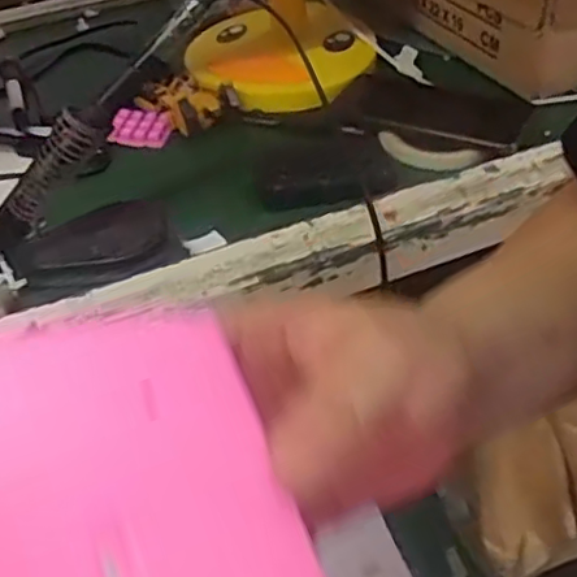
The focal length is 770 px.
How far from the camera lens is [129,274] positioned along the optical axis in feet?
1.794

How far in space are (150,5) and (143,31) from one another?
0.203ft

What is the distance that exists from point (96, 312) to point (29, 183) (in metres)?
0.193

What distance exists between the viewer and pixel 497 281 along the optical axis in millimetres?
342

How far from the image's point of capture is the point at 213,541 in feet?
0.609

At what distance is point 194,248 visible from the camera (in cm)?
56.9

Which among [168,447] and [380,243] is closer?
[168,447]

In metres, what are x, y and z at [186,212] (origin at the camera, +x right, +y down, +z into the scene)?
(-0.080, -0.059, 0.593)

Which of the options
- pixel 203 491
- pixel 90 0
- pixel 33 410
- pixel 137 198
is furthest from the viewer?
pixel 90 0

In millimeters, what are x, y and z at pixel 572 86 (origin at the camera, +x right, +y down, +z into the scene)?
(253, -181, 686)

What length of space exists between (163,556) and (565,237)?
0.863 ft

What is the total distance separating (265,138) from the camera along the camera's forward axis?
0.670m

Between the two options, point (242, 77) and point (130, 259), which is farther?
point (242, 77)

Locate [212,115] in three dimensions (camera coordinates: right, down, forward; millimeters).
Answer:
(-69, -157, 683)

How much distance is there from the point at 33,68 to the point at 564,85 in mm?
541

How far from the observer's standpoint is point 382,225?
0.561 meters

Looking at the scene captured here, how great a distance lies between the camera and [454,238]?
0.580 metres

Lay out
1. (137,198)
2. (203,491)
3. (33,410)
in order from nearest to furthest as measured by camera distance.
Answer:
(33,410) → (203,491) → (137,198)

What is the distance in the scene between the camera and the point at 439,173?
0.608 metres

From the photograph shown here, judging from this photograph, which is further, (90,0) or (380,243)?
(90,0)

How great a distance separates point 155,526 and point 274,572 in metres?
0.034

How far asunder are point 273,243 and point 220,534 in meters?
0.382

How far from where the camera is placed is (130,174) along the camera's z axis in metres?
0.633
